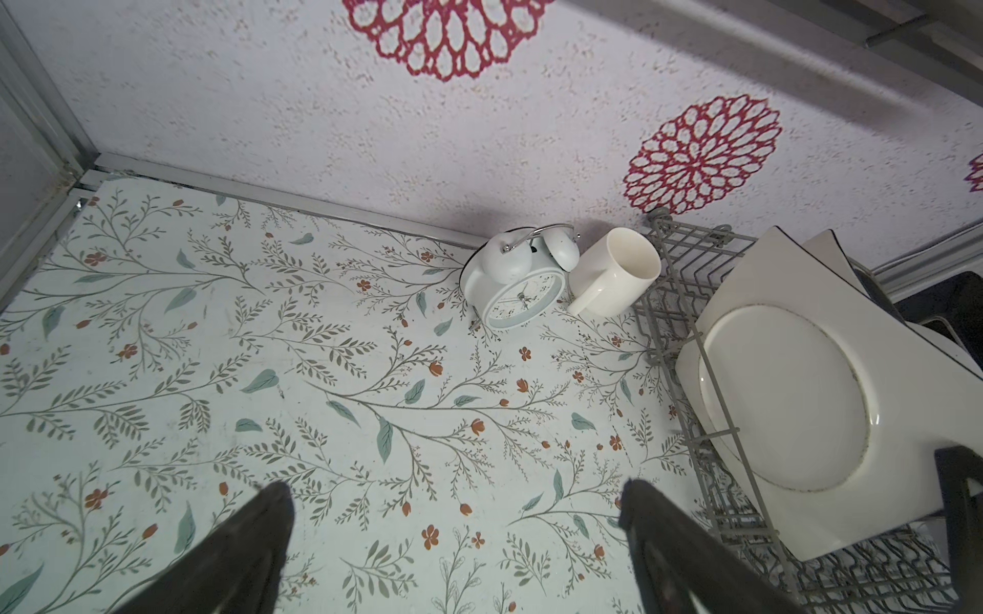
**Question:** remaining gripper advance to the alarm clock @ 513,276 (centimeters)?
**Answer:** 22.4 cm.

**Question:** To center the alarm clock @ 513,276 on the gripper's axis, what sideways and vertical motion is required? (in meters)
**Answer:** Right 0.040 m, then down 0.030 m.

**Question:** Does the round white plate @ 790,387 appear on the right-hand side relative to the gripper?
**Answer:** Yes.

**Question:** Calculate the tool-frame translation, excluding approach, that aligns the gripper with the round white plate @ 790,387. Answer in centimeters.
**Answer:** Right 29.9 cm, then down 12.0 cm.

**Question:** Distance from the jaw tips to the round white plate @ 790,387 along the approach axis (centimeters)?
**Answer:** 18.9 cm.

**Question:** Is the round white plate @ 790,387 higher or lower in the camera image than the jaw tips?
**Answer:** Higher.

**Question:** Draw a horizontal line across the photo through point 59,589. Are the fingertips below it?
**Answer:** No.

